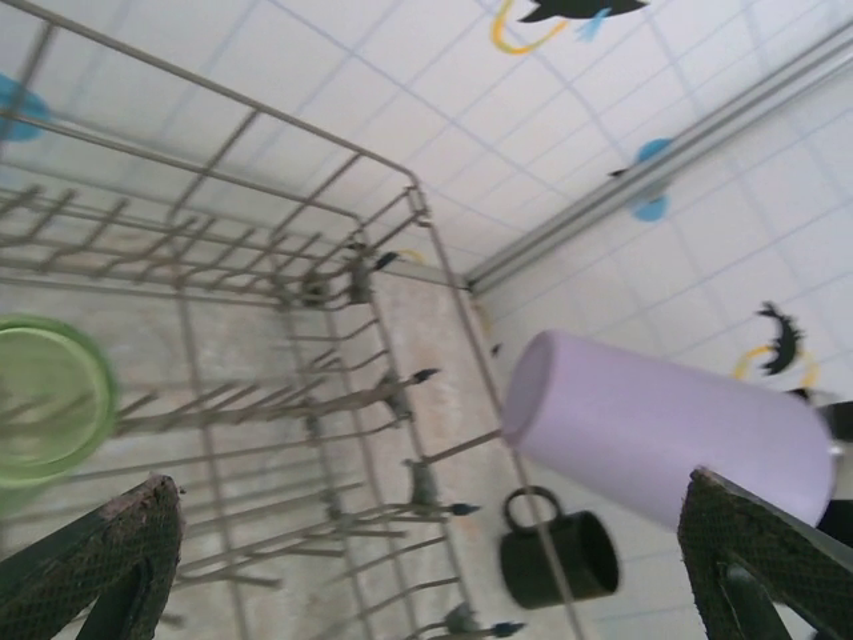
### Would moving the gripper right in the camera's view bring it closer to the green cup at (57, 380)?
no

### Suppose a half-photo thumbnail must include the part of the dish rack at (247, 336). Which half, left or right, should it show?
left

